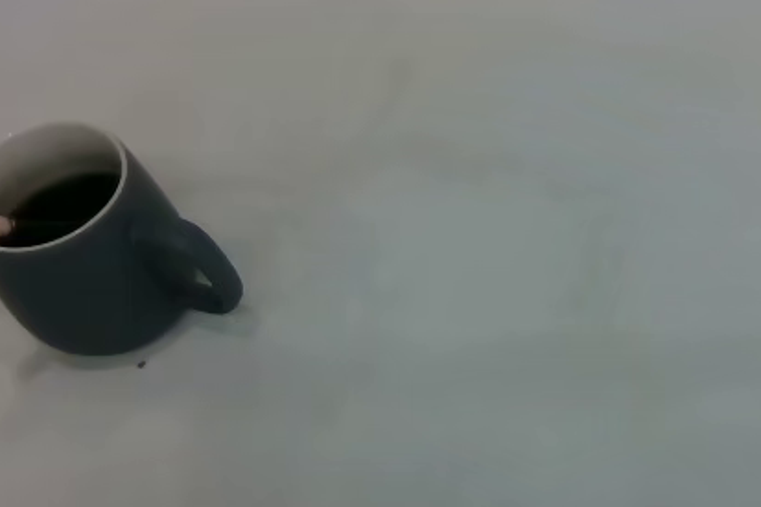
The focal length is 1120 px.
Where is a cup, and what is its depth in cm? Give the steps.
Position in the image: (98, 282)
Edge pixels: (16, 319), (158, 187)
Apparent size = sqrt((158 - 16)^2 + (319 - 187)^2) = 194 px
Real size: about 9.2 cm
Distance from the camera = focal length * real size / apparent size = 1120 * 9.2 / 194 = 53.1 cm
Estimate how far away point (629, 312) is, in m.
0.561
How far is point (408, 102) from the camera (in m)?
0.635
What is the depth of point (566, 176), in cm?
60.5
